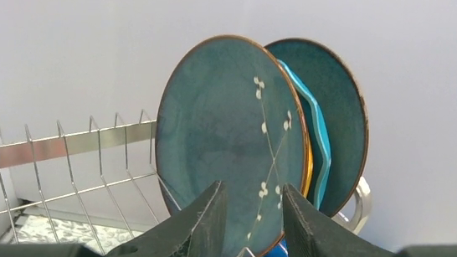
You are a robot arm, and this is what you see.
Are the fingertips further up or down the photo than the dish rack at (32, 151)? The fingertips are further down in the photo.
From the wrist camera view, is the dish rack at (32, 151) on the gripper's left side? yes
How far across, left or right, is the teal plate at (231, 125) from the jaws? For the teal plate at (231, 125): 2.2 centimetres to the left.
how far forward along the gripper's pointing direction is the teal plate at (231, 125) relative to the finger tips Something like 13.7 centimetres.
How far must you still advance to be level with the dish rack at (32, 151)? Close to 12.8 centimetres.
